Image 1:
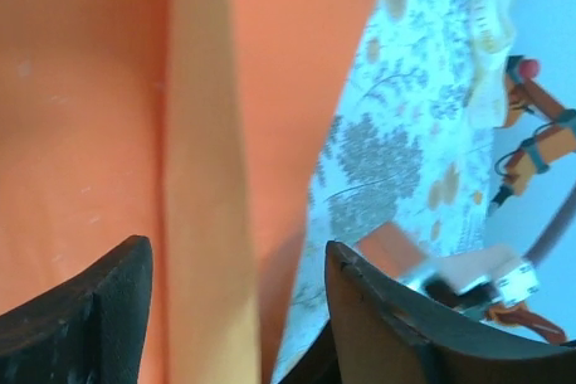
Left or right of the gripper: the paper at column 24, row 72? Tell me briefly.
The answer is left.

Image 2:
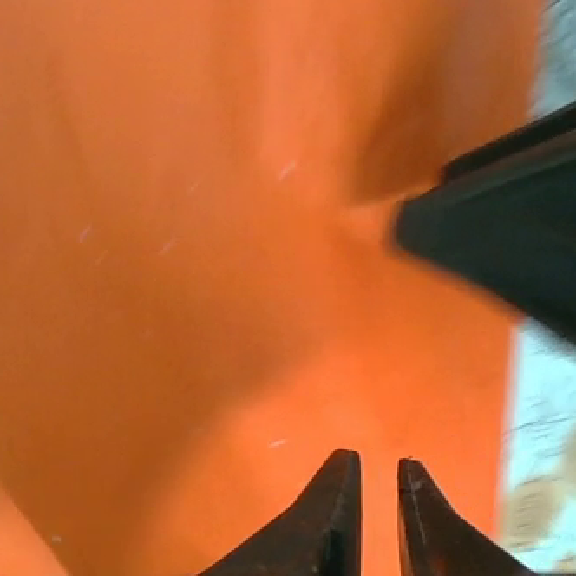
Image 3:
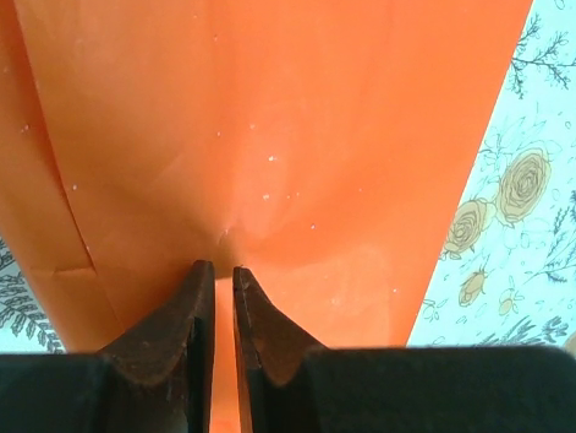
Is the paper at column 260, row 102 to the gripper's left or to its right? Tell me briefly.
For the paper at column 260, row 102, it's right.

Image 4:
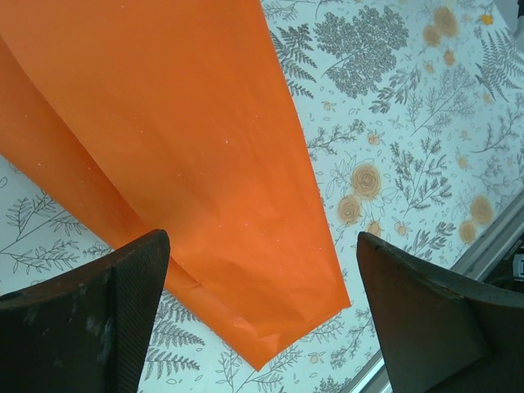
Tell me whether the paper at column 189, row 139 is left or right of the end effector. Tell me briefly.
It's left for the paper at column 189, row 139.

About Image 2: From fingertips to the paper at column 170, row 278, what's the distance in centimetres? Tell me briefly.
About 7.5 centimeters.

